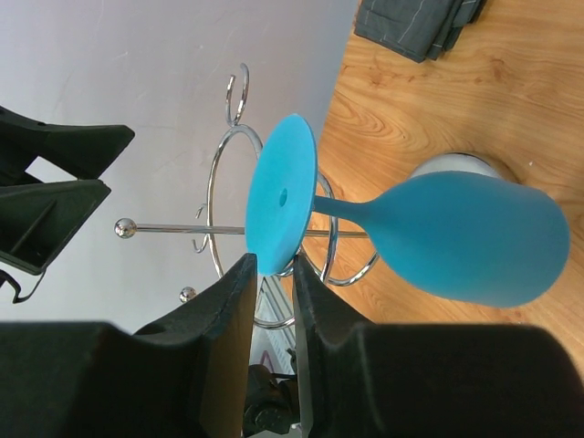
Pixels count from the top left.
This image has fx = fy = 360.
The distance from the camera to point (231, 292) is 101 millimetres.
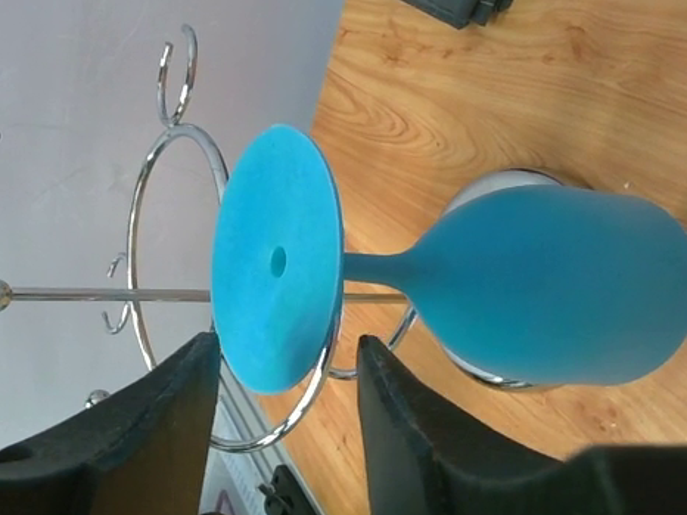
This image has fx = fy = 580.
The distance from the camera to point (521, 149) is 391 millimetres.
